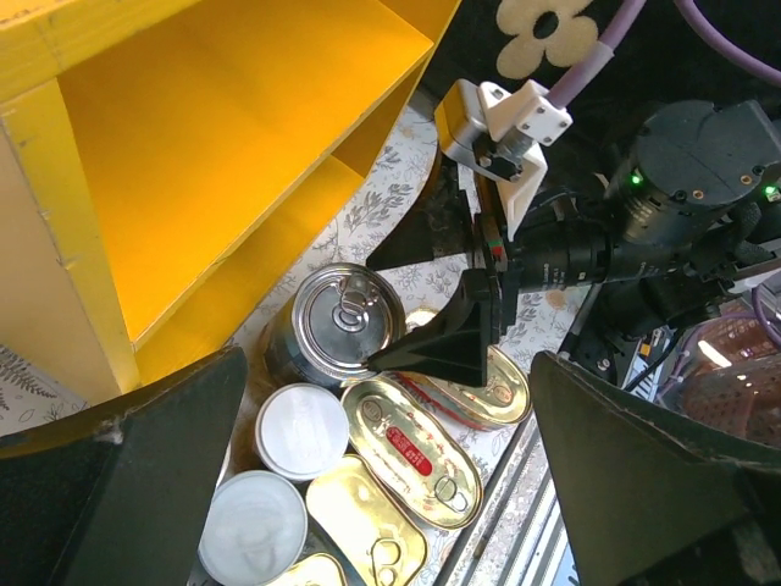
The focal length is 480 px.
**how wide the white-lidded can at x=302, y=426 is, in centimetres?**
Approx. 6.6 cm

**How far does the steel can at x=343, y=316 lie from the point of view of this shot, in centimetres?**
Approx. 33.5 cm

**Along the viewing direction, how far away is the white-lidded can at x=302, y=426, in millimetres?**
Approx. 330 mm

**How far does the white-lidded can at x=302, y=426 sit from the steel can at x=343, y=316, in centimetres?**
Approx. 8.2 cm

